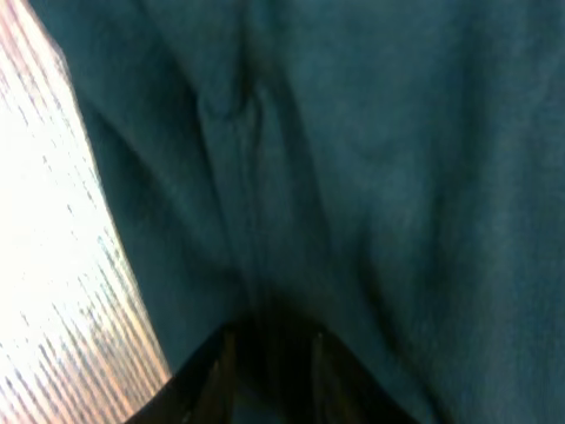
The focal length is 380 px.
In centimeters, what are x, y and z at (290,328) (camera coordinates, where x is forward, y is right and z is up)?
(10.6, 0.2, -3.2)

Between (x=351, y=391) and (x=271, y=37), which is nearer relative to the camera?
(x=351, y=391)

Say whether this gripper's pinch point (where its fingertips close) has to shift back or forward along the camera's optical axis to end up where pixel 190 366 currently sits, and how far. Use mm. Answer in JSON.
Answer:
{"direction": "back", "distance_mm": 24}

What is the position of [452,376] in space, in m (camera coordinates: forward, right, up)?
(0.115, 0.051, -0.049)

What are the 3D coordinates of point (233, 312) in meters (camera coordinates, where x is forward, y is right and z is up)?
(0.105, -0.013, -0.028)

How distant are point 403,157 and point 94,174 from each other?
0.085 meters

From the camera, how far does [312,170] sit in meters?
0.104

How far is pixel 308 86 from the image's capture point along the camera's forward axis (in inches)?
3.95

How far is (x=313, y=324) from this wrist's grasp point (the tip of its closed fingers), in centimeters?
1.8

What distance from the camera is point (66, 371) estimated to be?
107 millimetres

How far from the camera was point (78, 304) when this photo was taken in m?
0.105

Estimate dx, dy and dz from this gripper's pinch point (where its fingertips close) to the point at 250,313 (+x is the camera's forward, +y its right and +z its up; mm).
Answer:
(10, -6, 7)

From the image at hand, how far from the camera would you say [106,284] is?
10.6cm

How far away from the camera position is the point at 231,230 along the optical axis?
0.335 ft

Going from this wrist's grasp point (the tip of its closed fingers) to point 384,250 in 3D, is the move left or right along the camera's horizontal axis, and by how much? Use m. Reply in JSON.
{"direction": "right", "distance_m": 0.032}

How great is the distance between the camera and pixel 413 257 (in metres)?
0.111

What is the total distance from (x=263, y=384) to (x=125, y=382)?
4.1 cm

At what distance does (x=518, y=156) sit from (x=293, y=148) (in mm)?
66

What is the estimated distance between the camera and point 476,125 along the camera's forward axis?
0.109m

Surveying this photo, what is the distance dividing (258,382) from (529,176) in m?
0.099

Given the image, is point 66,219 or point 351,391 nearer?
point 351,391

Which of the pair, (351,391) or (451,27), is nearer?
(351,391)

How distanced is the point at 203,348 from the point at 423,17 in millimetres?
99

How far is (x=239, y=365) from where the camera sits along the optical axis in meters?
0.106

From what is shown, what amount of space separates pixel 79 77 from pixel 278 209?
6.0 centimetres
